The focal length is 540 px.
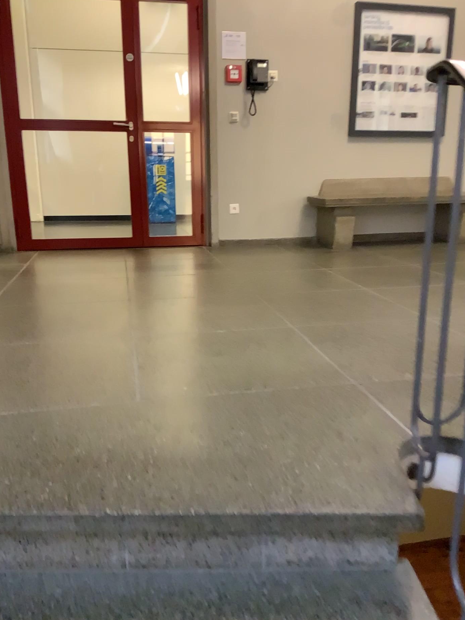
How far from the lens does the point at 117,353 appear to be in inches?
82.6

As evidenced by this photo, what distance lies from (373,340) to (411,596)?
3.99 ft

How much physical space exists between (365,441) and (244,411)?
367 mm

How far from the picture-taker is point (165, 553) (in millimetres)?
1225

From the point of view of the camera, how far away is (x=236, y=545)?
122 cm

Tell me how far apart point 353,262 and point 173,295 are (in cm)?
162

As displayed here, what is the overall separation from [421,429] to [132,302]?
1741 millimetres

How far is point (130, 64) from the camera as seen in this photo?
4514 mm

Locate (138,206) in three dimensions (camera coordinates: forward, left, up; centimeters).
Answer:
(487, 86, 94)

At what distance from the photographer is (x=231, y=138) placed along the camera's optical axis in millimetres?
4836

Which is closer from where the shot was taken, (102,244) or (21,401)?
(21,401)

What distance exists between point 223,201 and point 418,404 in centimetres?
353

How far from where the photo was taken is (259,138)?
4874 millimetres

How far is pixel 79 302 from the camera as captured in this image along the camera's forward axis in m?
2.90

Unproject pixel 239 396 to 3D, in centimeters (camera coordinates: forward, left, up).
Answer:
(171, -2, -27)

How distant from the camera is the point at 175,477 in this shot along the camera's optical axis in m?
1.27

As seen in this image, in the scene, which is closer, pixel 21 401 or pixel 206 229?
pixel 21 401

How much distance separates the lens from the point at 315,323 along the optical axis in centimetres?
251

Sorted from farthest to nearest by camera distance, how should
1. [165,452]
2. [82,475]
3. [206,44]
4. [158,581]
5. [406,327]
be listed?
[206,44], [406,327], [165,452], [82,475], [158,581]

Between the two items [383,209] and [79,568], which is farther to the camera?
[383,209]

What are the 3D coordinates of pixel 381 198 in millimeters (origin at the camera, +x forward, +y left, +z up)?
(4730, -1312, 981)

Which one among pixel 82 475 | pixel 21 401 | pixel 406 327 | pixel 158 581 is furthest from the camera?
pixel 406 327

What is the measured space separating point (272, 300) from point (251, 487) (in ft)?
5.78
